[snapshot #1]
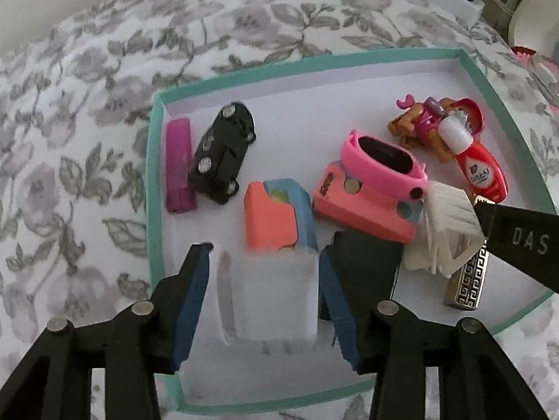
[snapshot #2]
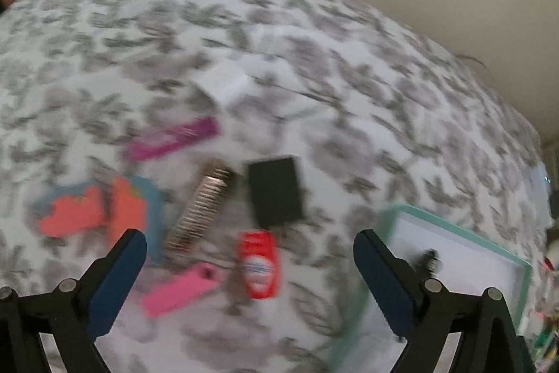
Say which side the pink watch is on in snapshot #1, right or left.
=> right
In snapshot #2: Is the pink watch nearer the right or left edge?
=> left
